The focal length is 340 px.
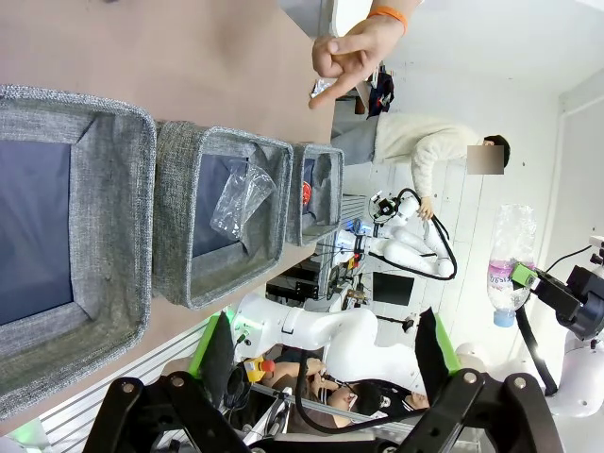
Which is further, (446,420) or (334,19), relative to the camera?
(334,19)

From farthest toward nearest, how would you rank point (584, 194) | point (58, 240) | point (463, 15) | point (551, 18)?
point (584, 194) > point (463, 15) > point (551, 18) > point (58, 240)

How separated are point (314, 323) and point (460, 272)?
2.915 metres

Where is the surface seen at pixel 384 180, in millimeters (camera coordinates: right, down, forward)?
(833, -533, 3491)

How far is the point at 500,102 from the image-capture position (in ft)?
9.619

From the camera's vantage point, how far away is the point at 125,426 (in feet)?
0.254

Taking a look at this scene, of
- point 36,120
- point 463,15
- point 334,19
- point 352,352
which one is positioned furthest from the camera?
point 463,15

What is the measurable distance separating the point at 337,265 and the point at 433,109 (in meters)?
2.109

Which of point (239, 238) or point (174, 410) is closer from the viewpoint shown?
point (174, 410)

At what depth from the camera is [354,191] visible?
3.610 m

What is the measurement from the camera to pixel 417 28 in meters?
2.324

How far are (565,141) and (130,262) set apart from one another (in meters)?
3.732

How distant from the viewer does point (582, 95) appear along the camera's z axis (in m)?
2.164

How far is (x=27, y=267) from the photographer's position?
0.783ft

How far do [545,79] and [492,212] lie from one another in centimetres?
148.1

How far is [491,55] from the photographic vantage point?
239.0 cm

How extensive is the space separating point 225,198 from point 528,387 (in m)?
0.517

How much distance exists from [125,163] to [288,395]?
1117 millimetres

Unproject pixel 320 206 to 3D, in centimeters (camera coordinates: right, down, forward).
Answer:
(4.3, -7.1, 95.7)

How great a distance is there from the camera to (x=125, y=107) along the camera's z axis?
23.5cm

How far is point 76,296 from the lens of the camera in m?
0.295

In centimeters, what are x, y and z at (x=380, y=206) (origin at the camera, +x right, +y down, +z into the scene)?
(43.3, -14.5, 192.1)

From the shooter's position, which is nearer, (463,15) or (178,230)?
(178,230)
